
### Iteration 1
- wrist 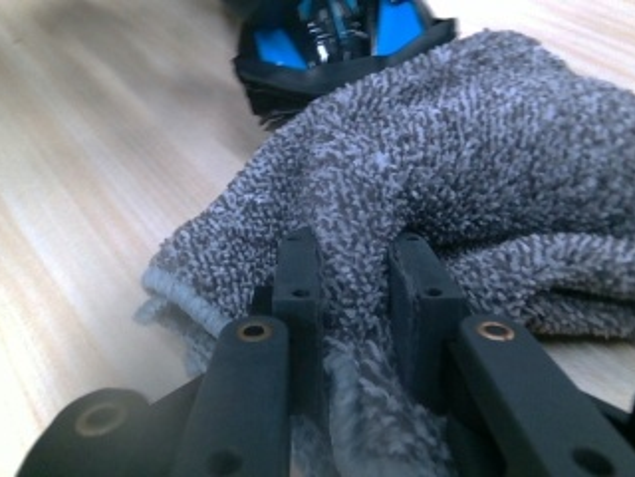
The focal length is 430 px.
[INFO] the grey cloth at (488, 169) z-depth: 9 cm

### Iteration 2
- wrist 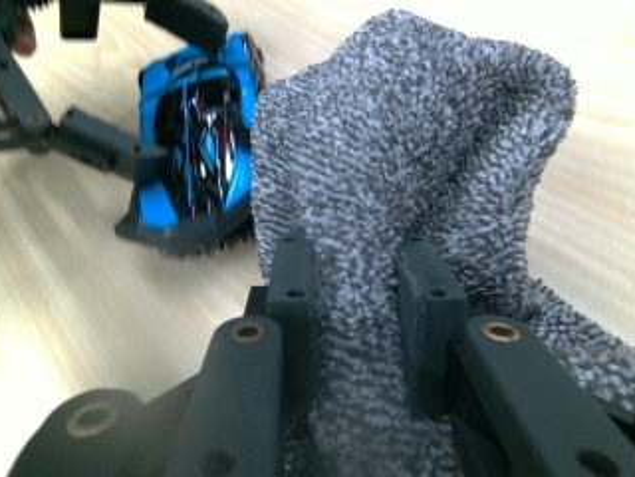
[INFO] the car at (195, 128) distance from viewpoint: 19 cm

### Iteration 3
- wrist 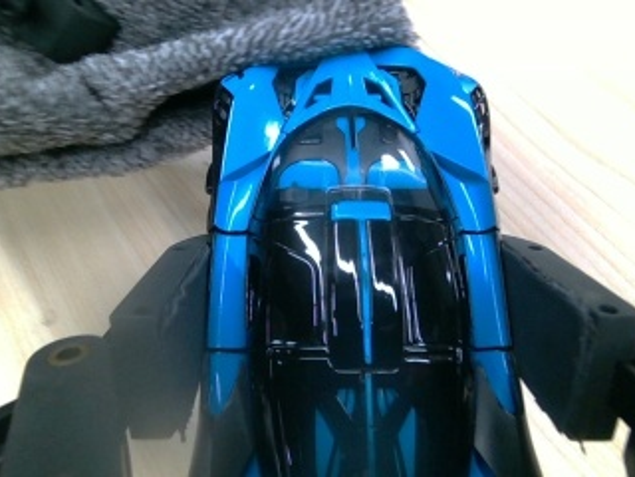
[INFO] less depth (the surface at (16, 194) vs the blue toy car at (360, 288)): the blue toy car at (360, 288)
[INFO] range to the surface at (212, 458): 7 cm
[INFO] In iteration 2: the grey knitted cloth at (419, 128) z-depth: 9 cm
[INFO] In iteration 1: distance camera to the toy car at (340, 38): 14 cm

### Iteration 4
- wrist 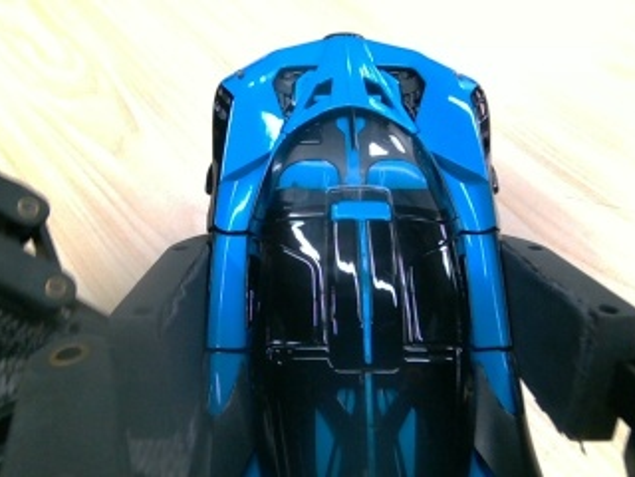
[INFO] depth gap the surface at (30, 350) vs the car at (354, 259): 3 cm

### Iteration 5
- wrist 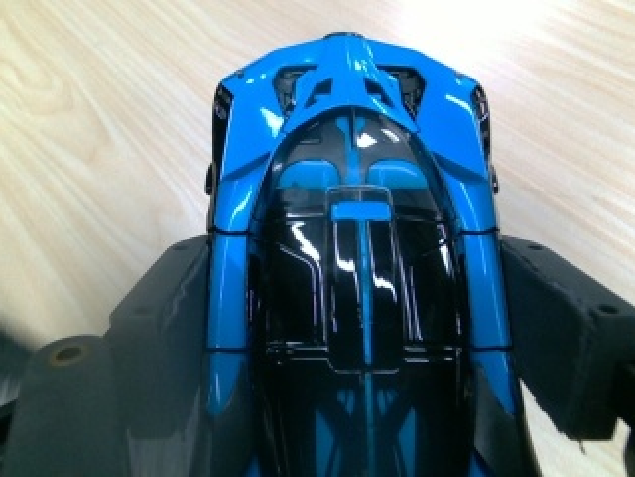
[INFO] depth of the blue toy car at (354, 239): 8 cm
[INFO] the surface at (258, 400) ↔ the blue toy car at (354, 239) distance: 3 cm
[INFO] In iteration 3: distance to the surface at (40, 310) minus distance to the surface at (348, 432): 9 cm
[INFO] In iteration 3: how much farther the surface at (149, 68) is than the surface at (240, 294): 3 cm
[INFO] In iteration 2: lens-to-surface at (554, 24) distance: 22 cm
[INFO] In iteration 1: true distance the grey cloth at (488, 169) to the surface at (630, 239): 3 cm
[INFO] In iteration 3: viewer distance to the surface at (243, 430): 7 cm
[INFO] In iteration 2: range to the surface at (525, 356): 6 cm
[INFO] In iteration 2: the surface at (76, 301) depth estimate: 20 cm
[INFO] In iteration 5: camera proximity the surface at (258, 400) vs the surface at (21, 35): the surface at (258, 400)
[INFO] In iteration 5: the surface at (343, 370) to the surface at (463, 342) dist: 2 cm
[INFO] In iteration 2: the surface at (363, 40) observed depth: 9 cm
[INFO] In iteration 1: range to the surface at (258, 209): 10 cm
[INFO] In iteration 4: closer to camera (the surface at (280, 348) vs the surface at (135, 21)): the surface at (280, 348)
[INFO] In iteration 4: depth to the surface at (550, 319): 7 cm
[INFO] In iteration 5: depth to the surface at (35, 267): 23 cm
